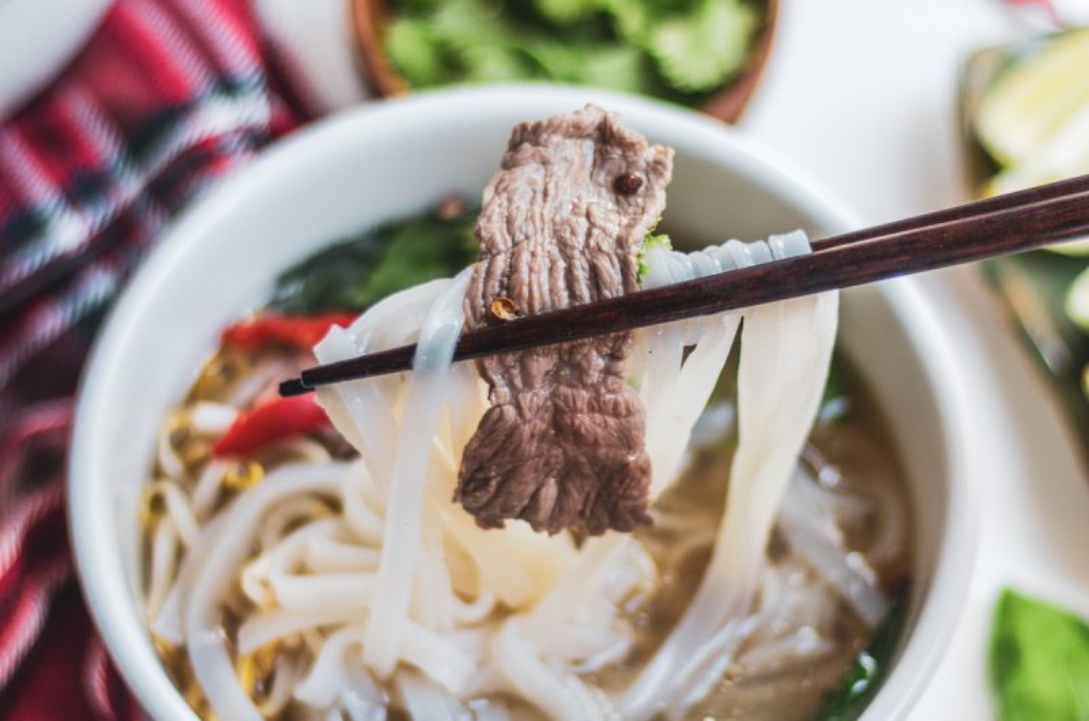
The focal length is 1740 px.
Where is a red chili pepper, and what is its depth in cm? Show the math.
Pixel: (283, 329)
Edge pixels: (221, 338), (354, 319)
Size in pixels = √((354 - 221)² + (338 - 319)²) = 134 px
Physical size ≈ 2.7 cm
Depth = focal length × physical size / size in pixels = 1740 × 2.7 / 134 = 35.1 cm
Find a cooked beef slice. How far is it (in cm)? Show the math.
Pixel: (545, 270)
Edge pixels: (549, 531), (577, 110)
Size in pixels = √((577 - 549)² + (531 - 110)²) = 422 px
Physical size ≈ 6.7 cm
Depth = focal length × physical size / size in pixels = 1740 × 6.7 / 422 = 27.6 cm
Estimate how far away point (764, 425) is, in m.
0.31
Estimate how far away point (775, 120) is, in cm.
41.9
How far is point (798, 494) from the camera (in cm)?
34.1
